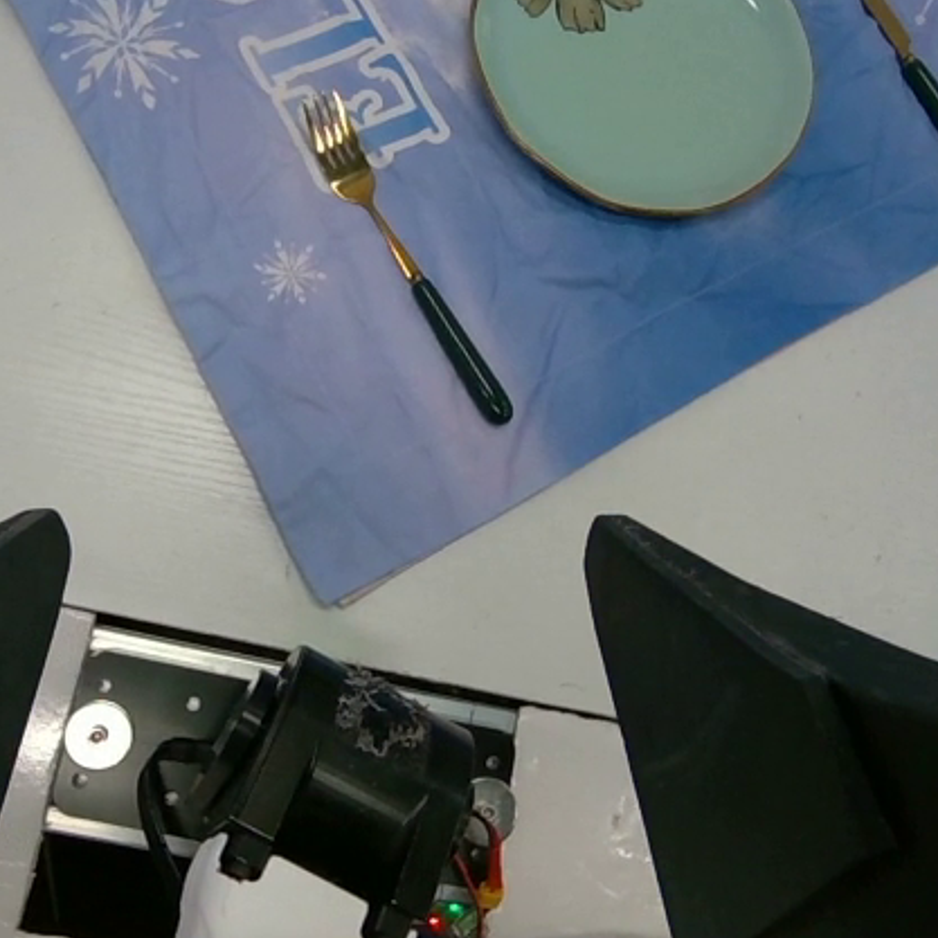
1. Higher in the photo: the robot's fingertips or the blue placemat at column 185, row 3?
In the photo, the blue placemat at column 185, row 3 appears higher than the robot's fingertips.
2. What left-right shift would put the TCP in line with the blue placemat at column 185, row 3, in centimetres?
It comes to 8.9 centimetres left.
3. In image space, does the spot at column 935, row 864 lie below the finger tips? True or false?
True.
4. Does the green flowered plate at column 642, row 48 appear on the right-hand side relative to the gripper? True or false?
true
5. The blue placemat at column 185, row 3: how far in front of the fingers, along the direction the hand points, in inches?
15.1 inches from the fingertips.
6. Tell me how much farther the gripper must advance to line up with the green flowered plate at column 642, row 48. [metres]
That'd be 0.399 metres.
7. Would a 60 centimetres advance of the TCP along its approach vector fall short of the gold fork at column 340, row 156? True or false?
false
